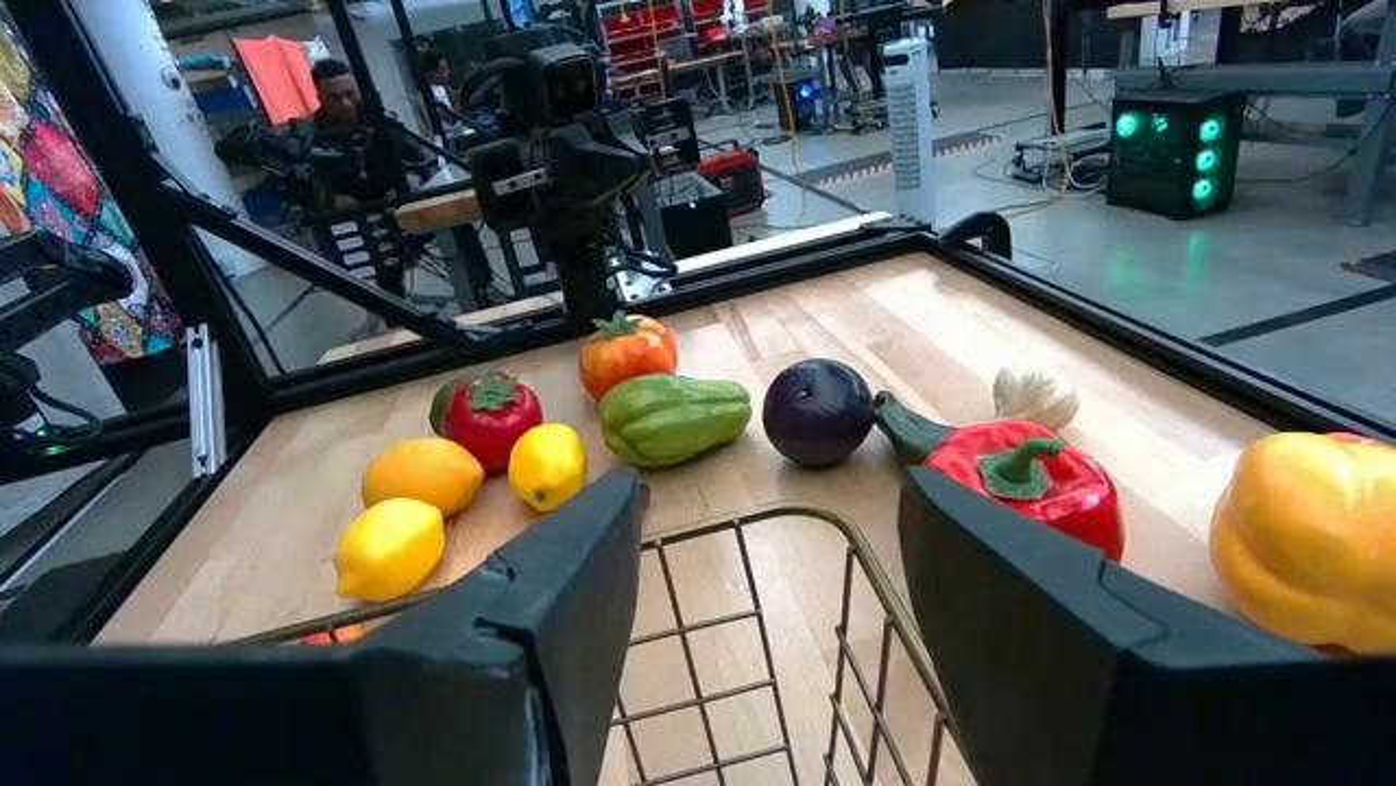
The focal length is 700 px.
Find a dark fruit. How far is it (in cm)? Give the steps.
Pixel: (816, 413)
Opposite edges: (764, 412), (871, 412)
Size in pixels = 871 - 764 = 107 px
True size ≈ 6.6 cm
Distance = focal length × true size / size in pixels = 700 × 6.6 / 107 = 43.2 cm
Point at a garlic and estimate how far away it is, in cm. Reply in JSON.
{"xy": [1035, 391], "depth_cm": 41.4}
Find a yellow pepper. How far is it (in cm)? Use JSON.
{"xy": [1305, 505], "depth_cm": 25.0}
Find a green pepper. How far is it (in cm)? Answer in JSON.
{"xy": [670, 415], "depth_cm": 44.7}
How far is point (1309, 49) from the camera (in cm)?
302.9
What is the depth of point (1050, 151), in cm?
392.5
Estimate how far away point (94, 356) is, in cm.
306.1
